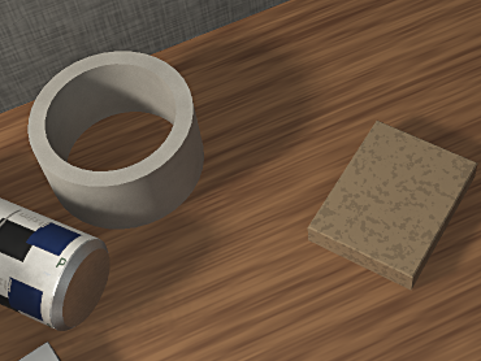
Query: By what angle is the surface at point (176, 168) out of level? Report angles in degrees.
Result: 90°
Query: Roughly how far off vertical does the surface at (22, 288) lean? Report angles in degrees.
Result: 42°
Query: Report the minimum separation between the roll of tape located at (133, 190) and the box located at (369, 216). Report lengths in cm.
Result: 7.8 cm
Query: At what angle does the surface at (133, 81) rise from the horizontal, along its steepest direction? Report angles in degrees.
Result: 90°
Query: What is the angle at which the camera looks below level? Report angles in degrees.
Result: 57°
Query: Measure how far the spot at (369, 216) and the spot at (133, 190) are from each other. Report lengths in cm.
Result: 13.2 cm
